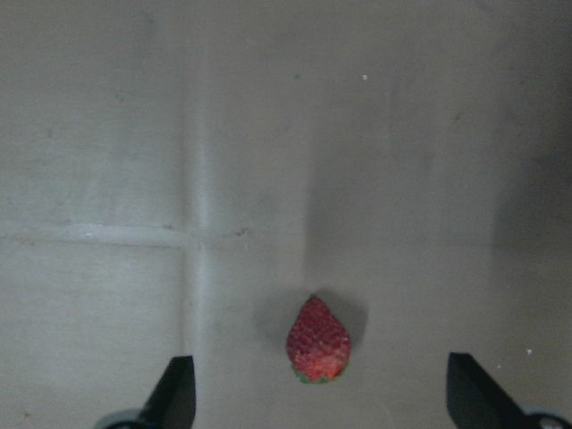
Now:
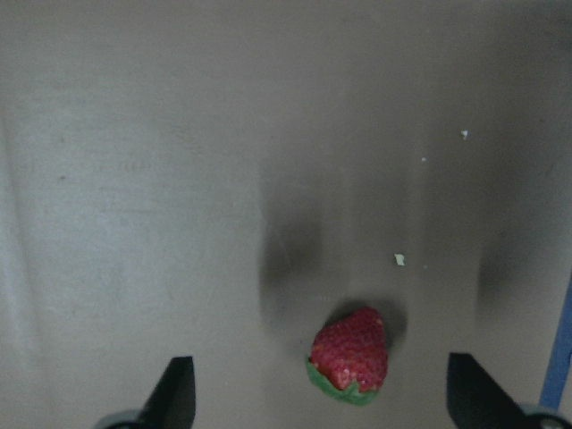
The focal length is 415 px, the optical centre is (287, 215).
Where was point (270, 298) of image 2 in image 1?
out of view
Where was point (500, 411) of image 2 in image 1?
on the gripper
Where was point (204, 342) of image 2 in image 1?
out of view
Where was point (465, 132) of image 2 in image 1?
[530, 349]
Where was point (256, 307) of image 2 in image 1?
out of view
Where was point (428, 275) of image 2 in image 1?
out of view
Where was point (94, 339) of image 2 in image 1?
out of view
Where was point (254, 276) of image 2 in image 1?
out of view
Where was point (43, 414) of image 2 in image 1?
out of view
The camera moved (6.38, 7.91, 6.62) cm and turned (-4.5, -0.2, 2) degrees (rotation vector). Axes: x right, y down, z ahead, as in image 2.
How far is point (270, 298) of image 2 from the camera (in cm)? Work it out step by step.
Same point in image 1: out of view, so can't triangulate
Depth by eye: about 17.8 cm
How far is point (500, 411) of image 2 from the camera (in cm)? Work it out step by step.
Same point in image 1: it moves with the camera, so can't triangulate
Depth by eye: about 11.0 cm
